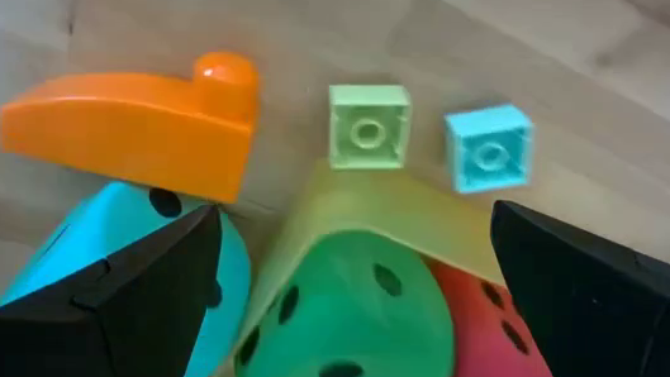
Which way, right or left, should the orange block seen at 150,130 be shifted to be centred horizontally in the image? right
For the orange block seen at 150,130, the stationary target, which direction must the light blue block seen at 488,132 be moved horizontally in the image? left
In terms of the image's left and right, which way does the small pale green block seen at 370,108 go to reach the light blue block seen at 488,132? right
Is the light blue block seen at 488,132 narrow enough for gripper fingers that max out at 0.02 meters? no
Based on the photo, is the small pale green block seen at 370,108 narrow enough to grip with fingers that open to 0.02 meters? no
